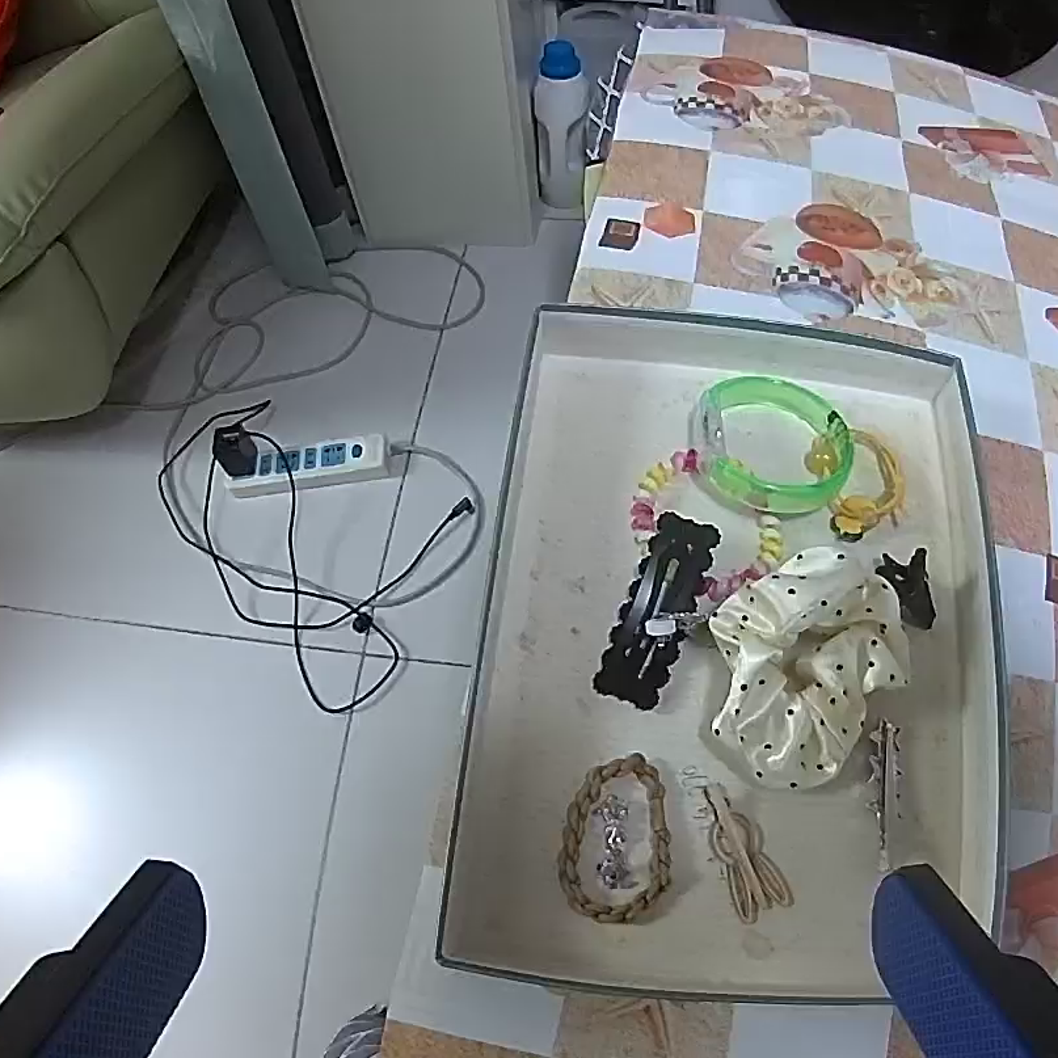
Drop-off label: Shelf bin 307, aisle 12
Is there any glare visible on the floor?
Yes, there is a bright patch of reflected light on the tiles at the lower left.
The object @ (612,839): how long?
about 6.2 cm
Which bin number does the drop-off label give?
Bin 307
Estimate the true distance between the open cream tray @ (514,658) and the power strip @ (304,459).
about 78.4 cm
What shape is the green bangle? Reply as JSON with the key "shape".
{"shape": "ring"}
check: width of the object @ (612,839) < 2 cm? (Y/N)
N
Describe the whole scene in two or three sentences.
A shallow, light-lined tray of hair accessories and bracelets sits on a table with a patterned cover. To the left, a power strip and tangled cables lie on a pale tiled floor near a green sofa. Two blue and black gripper fingers show at the bottom of the view.
